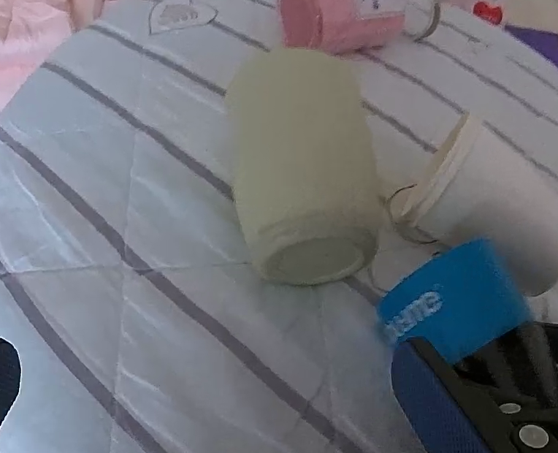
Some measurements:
Input: does the spot at pixel [343, 324] exceed 0.38 m in distance from the camera
Yes or no?
Output: No.
Input: What's the camera depth reading for the pale green cup seen at [304, 169]? (in m)
Output: Looking through the camera, the pale green cup seen at [304, 169] is about 0.194 m away.
Input: From where this photo was taken, how far away is the white paper cup seen at [498, 206]? (in m)
Output: Measured from the camera, the white paper cup seen at [498, 206] is 0.206 m away.
